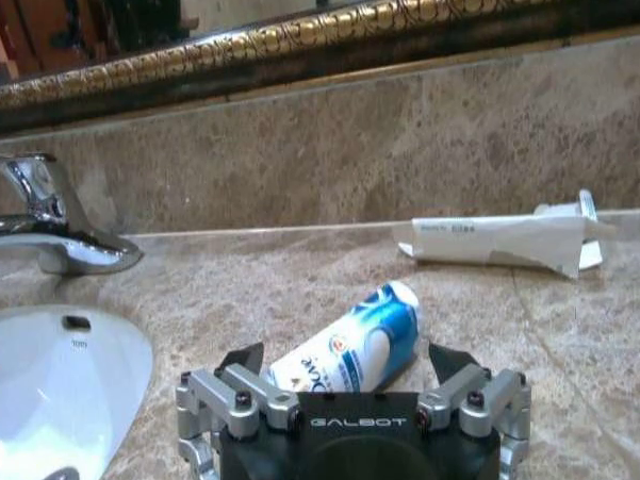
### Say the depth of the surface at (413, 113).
0.357 m

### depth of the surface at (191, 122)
0.424 m

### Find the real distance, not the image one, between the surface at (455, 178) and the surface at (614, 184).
0.149 m

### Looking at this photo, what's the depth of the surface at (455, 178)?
0.365 m

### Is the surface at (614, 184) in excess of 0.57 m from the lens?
no

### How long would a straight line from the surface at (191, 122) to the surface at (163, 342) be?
0.212 m

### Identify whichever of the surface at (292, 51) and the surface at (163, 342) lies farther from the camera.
the surface at (292, 51)

